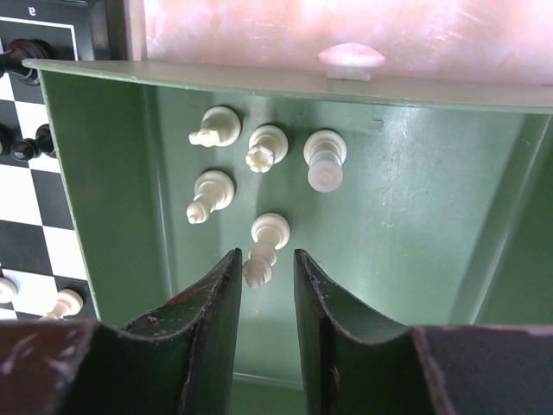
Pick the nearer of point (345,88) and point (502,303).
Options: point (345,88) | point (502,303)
point (345,88)

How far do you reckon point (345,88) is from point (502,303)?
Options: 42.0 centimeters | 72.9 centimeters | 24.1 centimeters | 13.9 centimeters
13.9 centimeters

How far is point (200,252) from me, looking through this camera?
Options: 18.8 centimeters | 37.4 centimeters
18.8 centimeters

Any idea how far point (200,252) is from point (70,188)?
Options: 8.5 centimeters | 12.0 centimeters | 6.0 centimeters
8.5 centimeters

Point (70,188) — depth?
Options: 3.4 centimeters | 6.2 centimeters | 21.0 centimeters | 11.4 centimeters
11.4 centimeters

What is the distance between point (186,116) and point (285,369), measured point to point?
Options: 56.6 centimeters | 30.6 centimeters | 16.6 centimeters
16.6 centimeters

